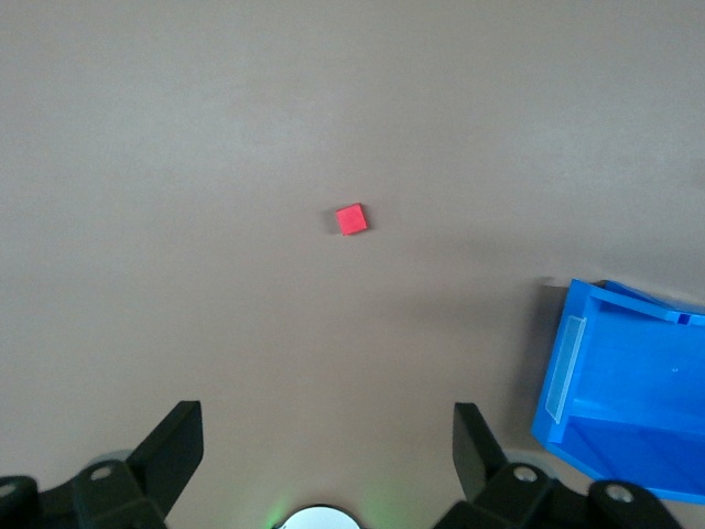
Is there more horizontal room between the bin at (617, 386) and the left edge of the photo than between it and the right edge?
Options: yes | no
yes

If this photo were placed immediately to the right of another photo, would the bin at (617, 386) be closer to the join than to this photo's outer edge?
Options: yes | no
no

